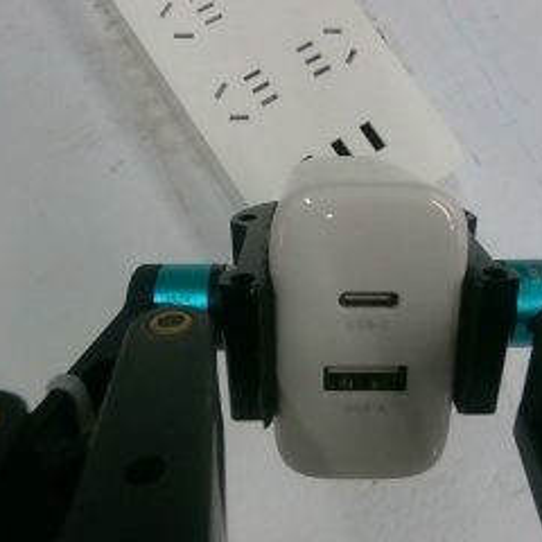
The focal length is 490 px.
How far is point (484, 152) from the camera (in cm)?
23.1
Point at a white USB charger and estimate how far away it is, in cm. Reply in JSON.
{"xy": [366, 328], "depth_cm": 8.9}
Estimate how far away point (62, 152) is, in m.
0.211
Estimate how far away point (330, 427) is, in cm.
9.5
